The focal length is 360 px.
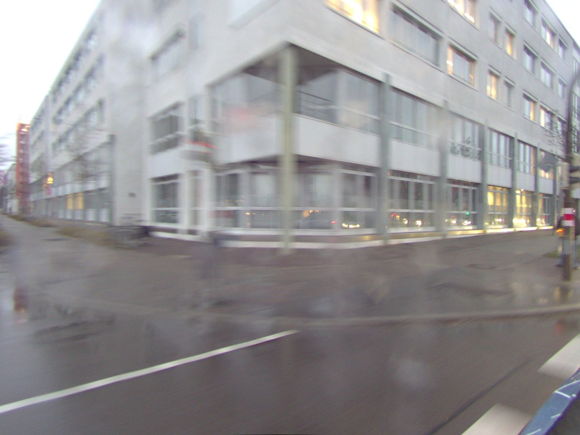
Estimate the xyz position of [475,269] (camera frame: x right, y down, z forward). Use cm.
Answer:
(493, 133, 977)

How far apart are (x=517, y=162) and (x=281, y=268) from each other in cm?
2367

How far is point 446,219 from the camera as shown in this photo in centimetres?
1915

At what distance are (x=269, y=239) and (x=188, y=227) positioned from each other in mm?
5543

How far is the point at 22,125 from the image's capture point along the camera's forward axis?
248 ft

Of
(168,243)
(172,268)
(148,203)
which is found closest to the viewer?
(172,268)

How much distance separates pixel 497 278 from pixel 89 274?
31.7ft

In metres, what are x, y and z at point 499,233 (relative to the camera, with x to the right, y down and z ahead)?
(12.72, 0.94, 22.34)

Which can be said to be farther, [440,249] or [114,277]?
[440,249]

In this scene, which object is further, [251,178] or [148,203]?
[148,203]

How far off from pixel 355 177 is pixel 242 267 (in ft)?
28.7

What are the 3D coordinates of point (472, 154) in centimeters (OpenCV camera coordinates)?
(1227, -412, 2472)

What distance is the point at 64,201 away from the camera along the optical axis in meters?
42.8

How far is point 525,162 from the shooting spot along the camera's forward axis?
29469 mm

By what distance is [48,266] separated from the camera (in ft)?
31.9

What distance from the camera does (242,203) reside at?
14.2 meters

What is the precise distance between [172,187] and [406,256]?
529 inches

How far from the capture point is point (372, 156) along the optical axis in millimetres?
15057

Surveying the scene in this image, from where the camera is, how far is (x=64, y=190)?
42694 mm

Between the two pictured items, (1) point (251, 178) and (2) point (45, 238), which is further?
(2) point (45, 238)

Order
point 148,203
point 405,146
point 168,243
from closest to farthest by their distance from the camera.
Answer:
point 168,243, point 405,146, point 148,203

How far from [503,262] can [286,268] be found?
259 inches

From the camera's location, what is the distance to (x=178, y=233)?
1803 centimetres
